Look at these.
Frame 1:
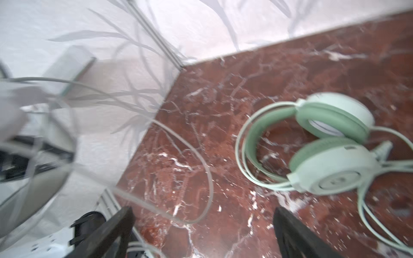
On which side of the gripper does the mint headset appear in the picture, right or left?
right
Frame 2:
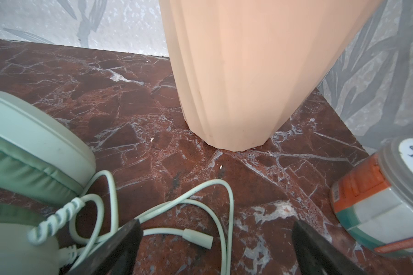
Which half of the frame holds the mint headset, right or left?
left
